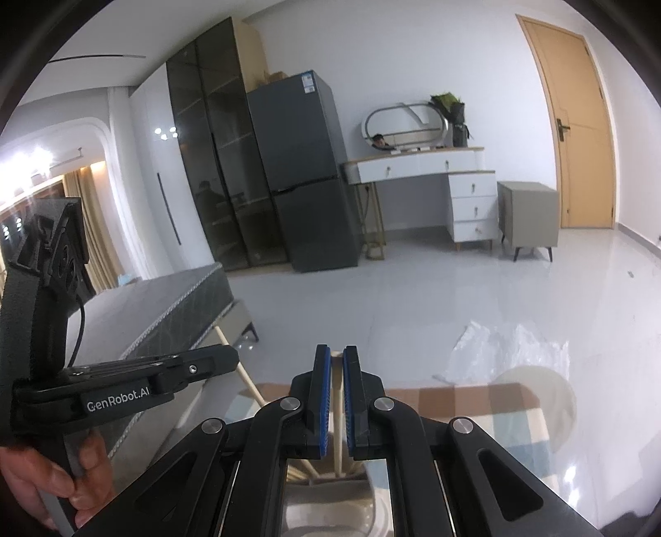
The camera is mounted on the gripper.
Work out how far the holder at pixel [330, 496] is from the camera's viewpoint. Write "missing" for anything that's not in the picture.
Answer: around 7.2 inches
